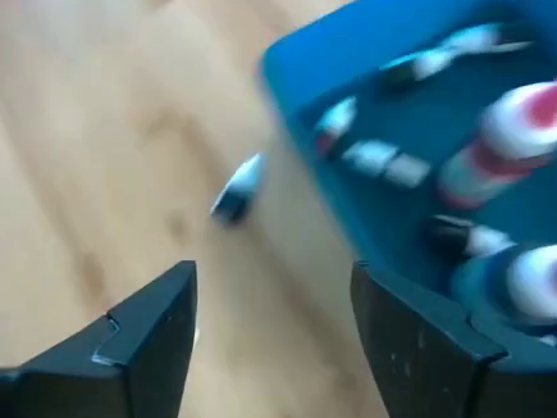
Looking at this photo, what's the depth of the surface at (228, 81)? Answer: The surface at (228, 81) sits about 0.304 m away.
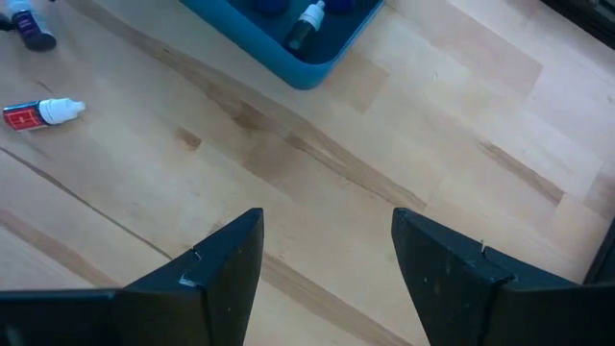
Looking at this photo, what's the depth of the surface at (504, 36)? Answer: The surface at (504, 36) sits about 0.276 m away.
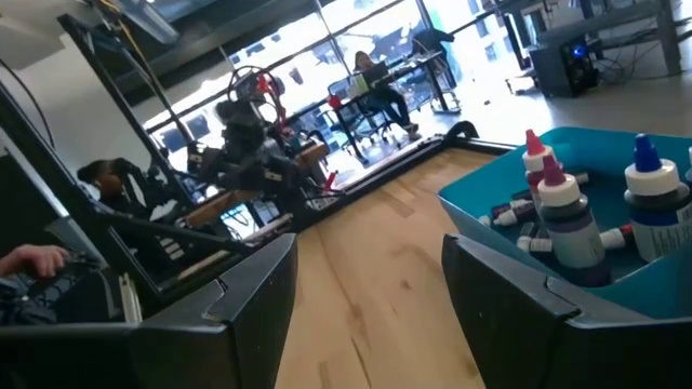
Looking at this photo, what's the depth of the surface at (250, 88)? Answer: The surface at (250, 88) sits about 0.636 m away.
